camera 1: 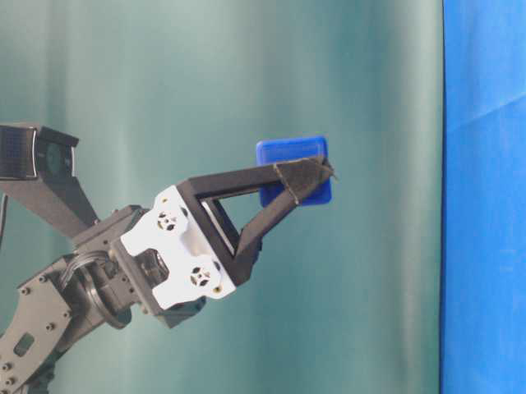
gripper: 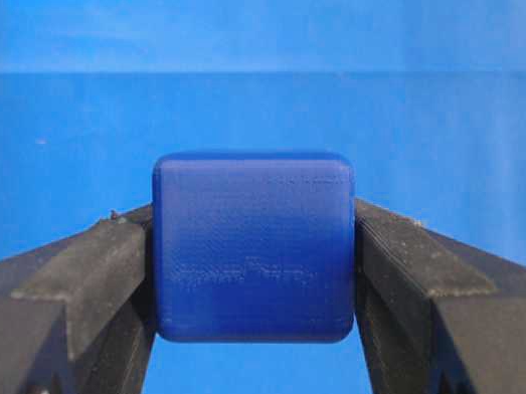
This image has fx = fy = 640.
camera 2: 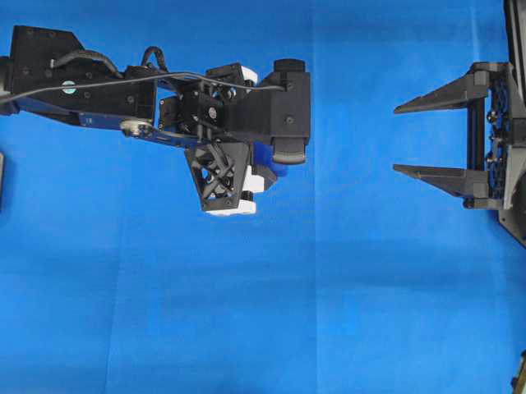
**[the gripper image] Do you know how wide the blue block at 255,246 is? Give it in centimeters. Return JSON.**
{"result_cm": 3.8}

